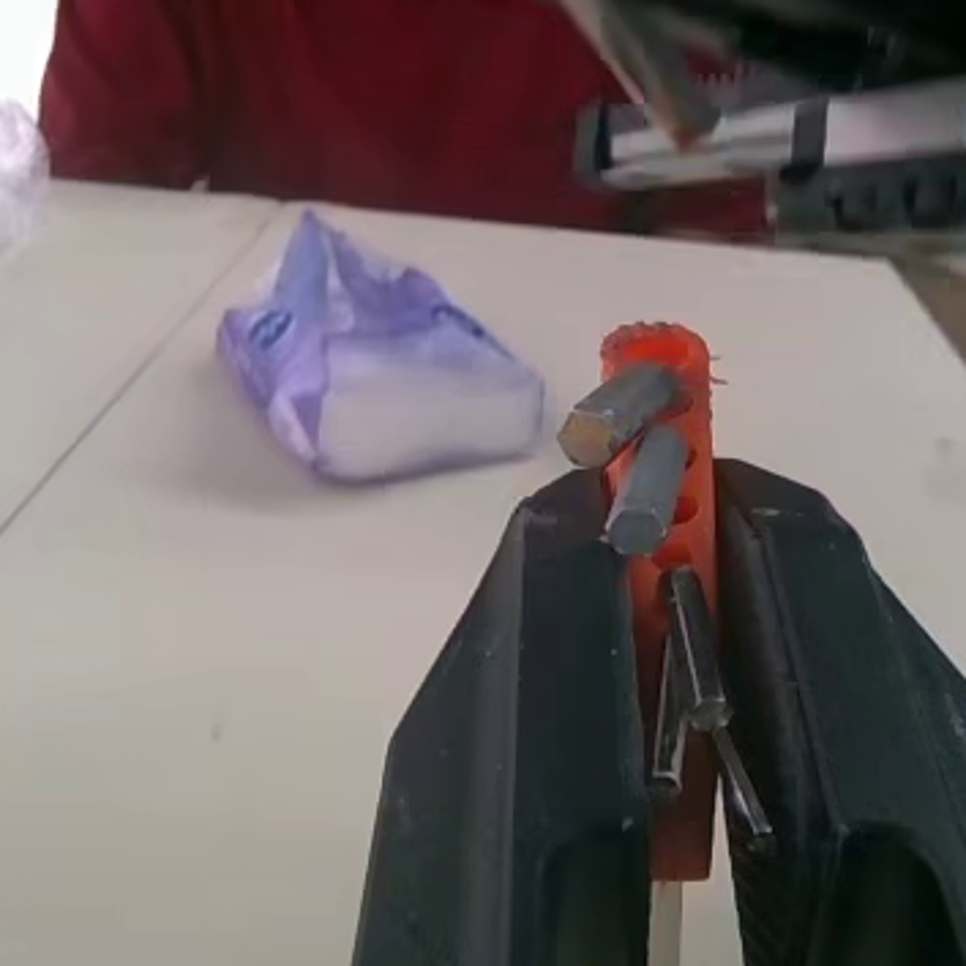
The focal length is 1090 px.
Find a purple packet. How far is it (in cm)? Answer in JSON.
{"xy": [372, 375], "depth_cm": 37.9}
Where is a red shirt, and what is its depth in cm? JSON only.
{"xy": [233, 47], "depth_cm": 75.7}
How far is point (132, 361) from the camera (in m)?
0.463
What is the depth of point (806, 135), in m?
0.115
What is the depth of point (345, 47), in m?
0.752
